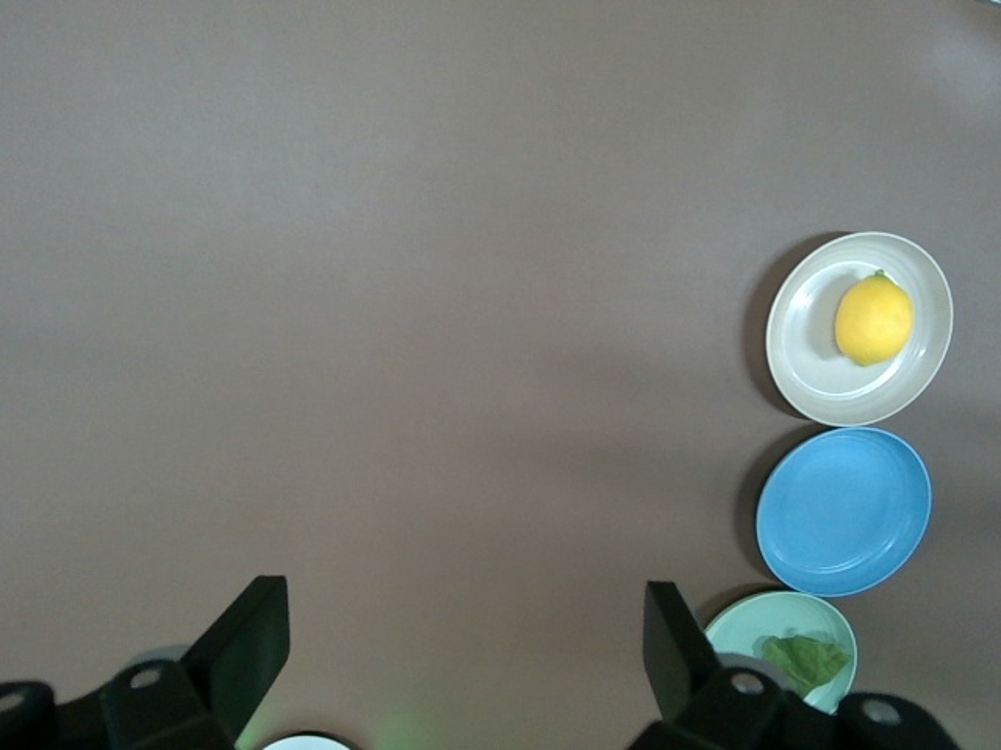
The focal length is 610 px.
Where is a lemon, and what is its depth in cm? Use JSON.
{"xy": [873, 321], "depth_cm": 56.5}
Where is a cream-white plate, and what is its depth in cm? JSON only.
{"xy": [835, 391], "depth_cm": 63.4}
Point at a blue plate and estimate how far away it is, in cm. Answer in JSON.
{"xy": [846, 500], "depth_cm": 66.6}
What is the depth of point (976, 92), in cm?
58.9
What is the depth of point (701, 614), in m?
0.689
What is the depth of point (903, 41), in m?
0.573
